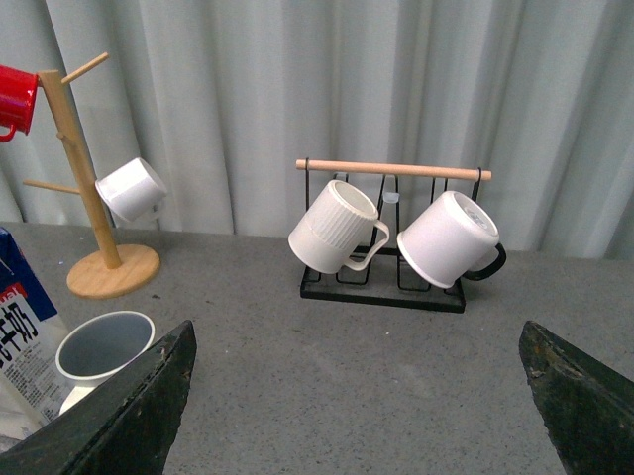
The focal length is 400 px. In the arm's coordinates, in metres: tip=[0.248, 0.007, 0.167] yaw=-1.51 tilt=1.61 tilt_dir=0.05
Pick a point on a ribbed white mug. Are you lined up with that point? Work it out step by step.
Ribbed white mug: at (336, 228)
Where the gripper would land if lowered straight down: below the picture
Offset right in the picture ~ 0.011 m
Offset up in the picture ~ 0.348 m
Picture right, in the arm's axes = (cos(yaw), sin(yaw)) = (cos(-1.51), sin(-1.51)) = (0.061, -0.998)
Picture up, in the arm's axes = (-sin(yaw), cos(yaw)) = (0.998, 0.061)
Move = offset right * picture right + offset up * picture up = 0.011 * (0.061, -0.998) + 0.348 * (0.998, 0.061) = (0.348, 0.010) m
New position = tip + move = (0.248, 0.007) + (0.348, 0.010) = (0.596, 0.017) m
Length of the move = sqrt(0.348**2 + 0.010**2) = 0.348 m
Lined up (within 0.02 m)? 0.348 >= 0.02, so no
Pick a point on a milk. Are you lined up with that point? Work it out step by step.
Milk: at (20, 337)
Where the gripper would land if lowered straight down: below the picture
Offset right in the picture ~ -0.257 m
Offset up in the picture ~ 0.171 m
Picture right, in the arm's axes = (cos(yaw), sin(yaw)) = (cos(-1.51), sin(-1.51)) = (0.061, -0.998)
Picture up, in the arm's axes = (-sin(yaw), cos(yaw)) = (0.998, 0.061)
Move = offset right * picture right + offset up * picture up = -0.257 * (0.061, -0.998) + 0.171 * (0.998, 0.061) = (0.155, 0.267) m
New position = tip + move = (0.248, 0.007) + (0.155, 0.267) = (0.403, 0.274) m
Length of the move = sqrt(0.155**2 + 0.267**2) = 0.309 m
Lined up (within 0.02 m)? 0.309 >= 0.02, so no
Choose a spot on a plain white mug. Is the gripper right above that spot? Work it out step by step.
Plain white mug: at (448, 238)
Where the gripper would land if lowered straight down: below the picture
Offset right in the picture ~ 0.138 m
Offset up in the picture ~ 0.321 m
Picture right, in the arm's axes = (cos(yaw), sin(yaw)) = (cos(-1.51), sin(-1.51)) = (0.061, -0.998)
Picture up, in the arm's axes = (-sin(yaw), cos(yaw)) = (0.998, 0.061)
Move = offset right * picture right + offset up * picture up = 0.138 * (0.061, -0.998) + 0.321 * (0.998, 0.061) = (0.329, -0.118) m
New position = tip + move = (0.248, 0.007) + (0.329, -0.118) = (0.577, -0.111) m
Length of the move = sqrt(0.329**2 + (-0.118)**2) = 0.350 m
Lined up (within 0.02 m)? 0.350 >= 0.02, so no
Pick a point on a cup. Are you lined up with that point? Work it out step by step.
Cup: at (100, 350)
Where the gripper would land if lowered straight down: below the picture
Offset right in the picture ~ -0.225 m
Offset up in the picture ~ 0.211 m
Picture right, in the arm's axes = (cos(yaw), sin(yaw)) = (cos(-1.51), sin(-1.51)) = (0.061, -0.998)
Picture up, in the arm's axes = (-sin(yaw), cos(yaw)) = (0.998, 0.061)
Move = offset right * picture right + offset up * picture up = -0.225 * (0.061, -0.998) + 0.211 * (0.998, 0.061) = (0.197, 0.237) m
New position = tip + move = (0.248, 0.007) + (0.197, 0.237) = (0.445, 0.244) m
Length of the move = sqrt(0.197**2 + 0.237**2) = 0.308 m
Lined up (within 0.02 m)? 0.308 >= 0.02, so no
